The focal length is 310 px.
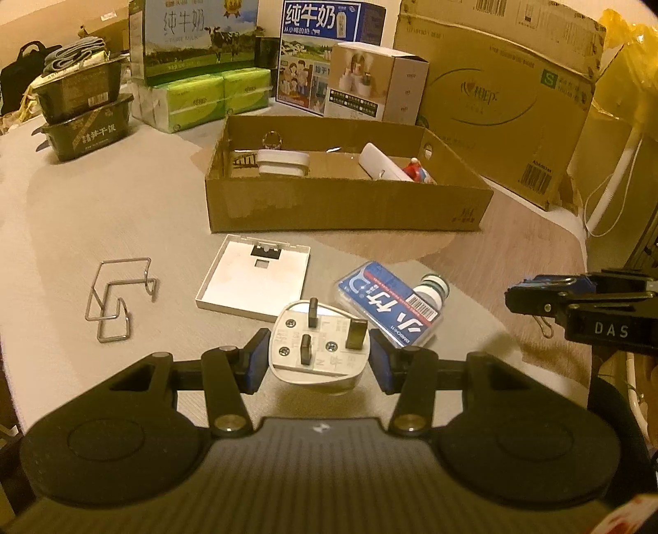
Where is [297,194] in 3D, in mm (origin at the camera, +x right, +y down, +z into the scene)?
(-23, -64, 294)

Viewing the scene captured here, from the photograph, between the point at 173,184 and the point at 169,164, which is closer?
the point at 173,184

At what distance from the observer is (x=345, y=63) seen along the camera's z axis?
0.454 meters

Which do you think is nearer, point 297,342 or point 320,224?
point 297,342

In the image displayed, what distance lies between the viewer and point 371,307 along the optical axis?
0.746 ft

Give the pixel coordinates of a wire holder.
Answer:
(117, 297)

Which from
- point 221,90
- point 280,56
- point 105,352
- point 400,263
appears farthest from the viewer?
point 280,56

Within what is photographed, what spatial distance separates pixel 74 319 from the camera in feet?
0.681

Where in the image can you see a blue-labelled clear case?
[389, 304]

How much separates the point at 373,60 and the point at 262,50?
38.1cm

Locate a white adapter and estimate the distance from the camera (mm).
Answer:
[283, 162], 340 mm

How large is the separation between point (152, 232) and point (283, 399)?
230mm

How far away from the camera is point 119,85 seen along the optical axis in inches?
17.27

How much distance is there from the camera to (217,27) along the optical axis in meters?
0.480

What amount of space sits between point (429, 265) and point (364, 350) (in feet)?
0.682

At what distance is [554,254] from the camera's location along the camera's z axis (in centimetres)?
36.5

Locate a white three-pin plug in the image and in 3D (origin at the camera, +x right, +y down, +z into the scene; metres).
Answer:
(316, 349), at (-0.002, 0.041, 0.137)

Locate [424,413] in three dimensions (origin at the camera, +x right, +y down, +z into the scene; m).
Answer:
(0.024, 0.036, 0.062)

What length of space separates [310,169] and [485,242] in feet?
0.875

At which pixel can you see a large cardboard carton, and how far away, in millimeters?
(506, 98), 414 millimeters

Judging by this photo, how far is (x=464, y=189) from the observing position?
0.321 meters

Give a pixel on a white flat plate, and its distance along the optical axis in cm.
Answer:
[255, 281], 27.0 cm

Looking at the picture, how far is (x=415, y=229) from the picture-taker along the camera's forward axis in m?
0.355
